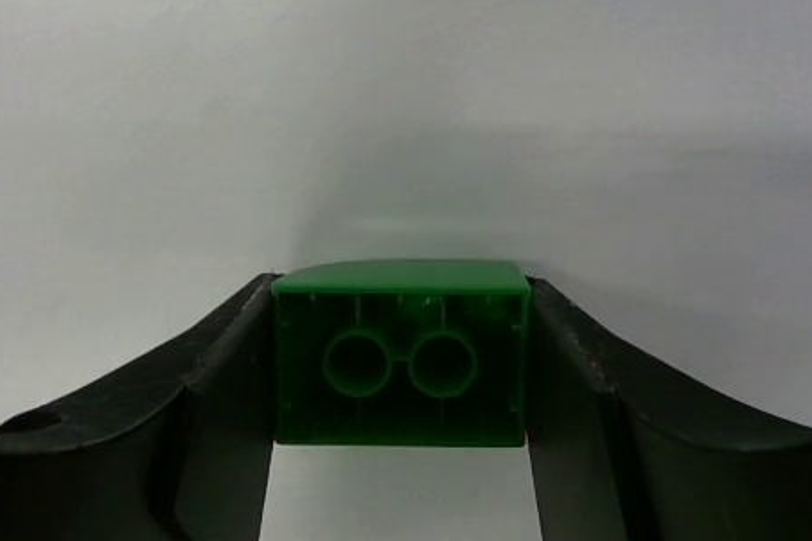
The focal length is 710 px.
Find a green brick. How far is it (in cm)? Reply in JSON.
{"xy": [399, 353], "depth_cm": 12.6}
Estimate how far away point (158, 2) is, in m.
0.153
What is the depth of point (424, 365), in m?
0.128
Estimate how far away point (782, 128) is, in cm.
15.6
